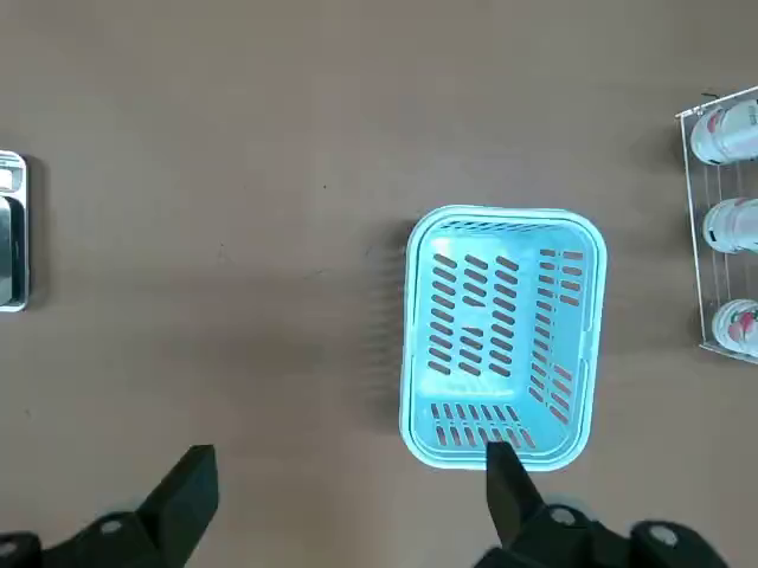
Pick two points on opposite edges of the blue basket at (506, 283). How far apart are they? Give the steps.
Real size ≈ 19.8 cm
Edges: (406, 334), (598, 343)
Size in the image = √((598 - 406)² + (343 - 334)²) = 192 px
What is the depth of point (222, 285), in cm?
60.8
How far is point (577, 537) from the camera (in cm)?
8.9
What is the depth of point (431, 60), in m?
0.58
